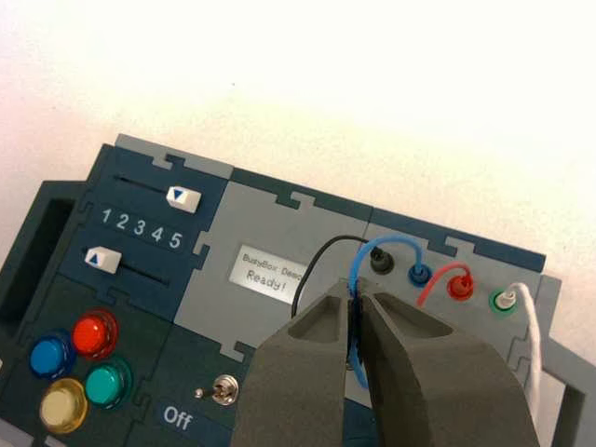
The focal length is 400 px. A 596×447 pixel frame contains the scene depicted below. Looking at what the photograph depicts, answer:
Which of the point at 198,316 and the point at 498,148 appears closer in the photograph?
the point at 198,316

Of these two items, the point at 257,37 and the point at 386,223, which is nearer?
the point at 386,223

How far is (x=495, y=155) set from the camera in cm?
30.3

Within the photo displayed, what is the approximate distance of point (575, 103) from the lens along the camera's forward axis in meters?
0.293

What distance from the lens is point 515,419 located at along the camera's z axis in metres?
0.067

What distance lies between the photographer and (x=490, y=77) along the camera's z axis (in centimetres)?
31.7

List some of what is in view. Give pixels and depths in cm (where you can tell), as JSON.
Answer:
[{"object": "red wire", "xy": [429, 287]}, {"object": "black wire", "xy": [325, 246]}, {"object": "small display", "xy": [265, 270], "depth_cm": 24.9}]

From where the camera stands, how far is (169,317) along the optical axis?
0.854 feet

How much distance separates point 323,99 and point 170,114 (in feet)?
0.508

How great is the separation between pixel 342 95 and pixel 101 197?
212mm

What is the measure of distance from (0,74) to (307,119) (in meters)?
0.380

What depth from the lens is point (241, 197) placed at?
26.5 centimetres

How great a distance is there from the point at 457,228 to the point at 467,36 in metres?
0.169

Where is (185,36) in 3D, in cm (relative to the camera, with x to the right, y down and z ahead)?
(-11.4, -19.2, 41.5)

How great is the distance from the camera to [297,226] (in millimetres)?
250

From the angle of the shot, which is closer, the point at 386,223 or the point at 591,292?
the point at 386,223

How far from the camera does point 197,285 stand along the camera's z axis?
0.260m

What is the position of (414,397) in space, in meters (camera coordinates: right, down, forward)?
(0.022, 0.033, 0.073)
